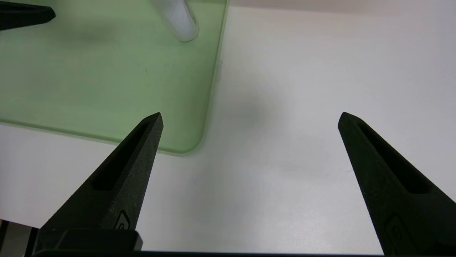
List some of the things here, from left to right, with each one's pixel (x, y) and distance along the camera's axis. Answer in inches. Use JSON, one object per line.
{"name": "green tray", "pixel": [95, 70], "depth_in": 13.9}
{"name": "white plastic object", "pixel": [177, 14], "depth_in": 11.0}

